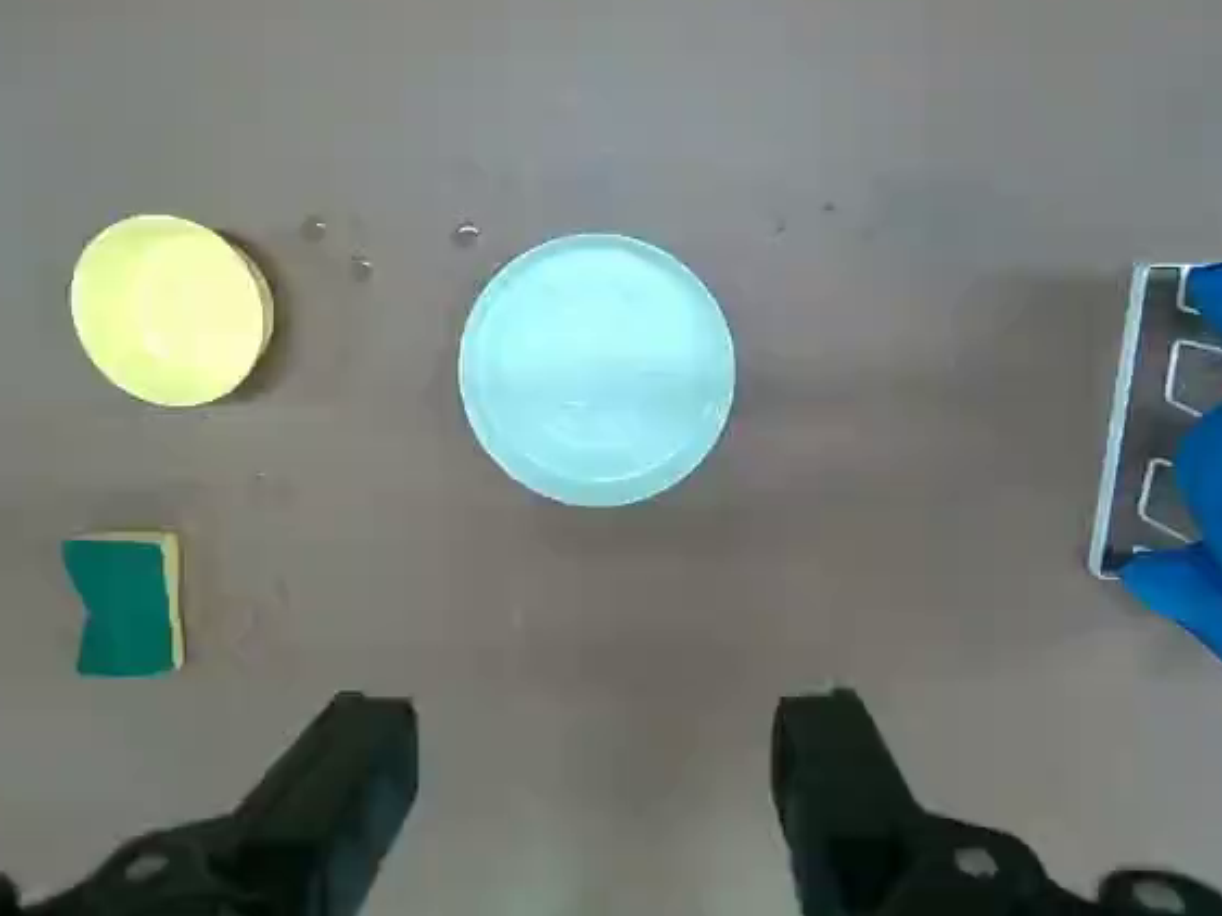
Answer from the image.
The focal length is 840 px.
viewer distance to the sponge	58.7 centimeters
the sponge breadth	6.7 centimeters
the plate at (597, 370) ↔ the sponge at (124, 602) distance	37.2 centimeters
